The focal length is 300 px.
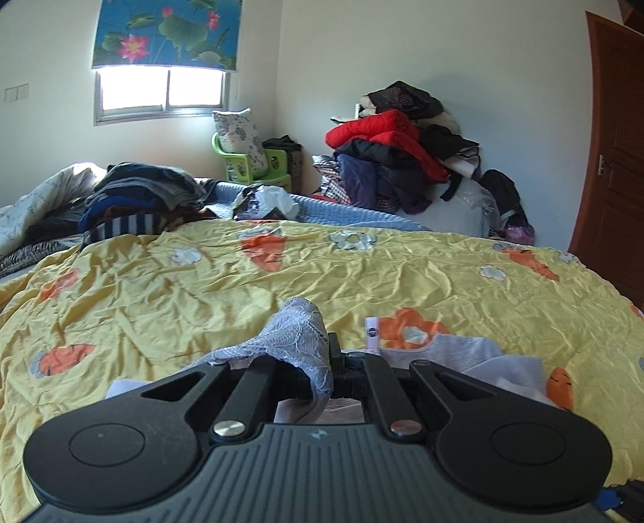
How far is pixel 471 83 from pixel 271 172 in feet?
5.404

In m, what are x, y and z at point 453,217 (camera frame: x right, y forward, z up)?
(0.725, 1.494, 0.269)

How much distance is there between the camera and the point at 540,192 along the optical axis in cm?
156.6

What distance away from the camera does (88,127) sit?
4.412 ft

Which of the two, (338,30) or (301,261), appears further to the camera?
(338,30)

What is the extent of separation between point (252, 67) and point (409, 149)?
1.775 m

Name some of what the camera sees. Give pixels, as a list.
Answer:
- lace hem (298, 334)

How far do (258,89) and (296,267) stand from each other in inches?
99.50

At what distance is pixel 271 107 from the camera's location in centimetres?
255.8

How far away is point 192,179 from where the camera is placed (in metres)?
0.733

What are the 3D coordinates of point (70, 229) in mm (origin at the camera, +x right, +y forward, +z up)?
(-688, 623, 108)

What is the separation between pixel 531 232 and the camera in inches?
60.14

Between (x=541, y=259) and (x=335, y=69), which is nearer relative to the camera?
(x=541, y=259)

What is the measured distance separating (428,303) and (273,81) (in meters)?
2.801

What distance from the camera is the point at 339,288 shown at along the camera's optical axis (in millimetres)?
450

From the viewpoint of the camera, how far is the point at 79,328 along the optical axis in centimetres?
30.1

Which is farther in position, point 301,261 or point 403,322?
point 301,261

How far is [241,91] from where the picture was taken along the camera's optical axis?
2.229 meters
